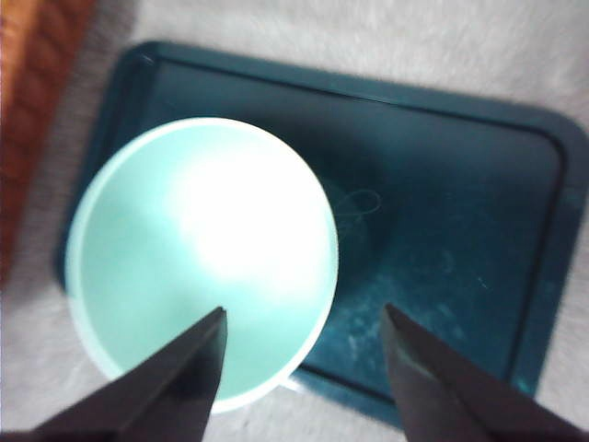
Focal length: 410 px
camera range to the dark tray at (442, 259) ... 20.1 centimeters
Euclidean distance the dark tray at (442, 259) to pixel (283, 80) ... 12.6 centimeters
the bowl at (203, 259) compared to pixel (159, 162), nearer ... pixel (159, 162)
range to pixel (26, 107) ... 23.5 centimeters
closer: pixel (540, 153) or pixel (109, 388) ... pixel (109, 388)
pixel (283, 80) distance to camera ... 22.8 centimeters
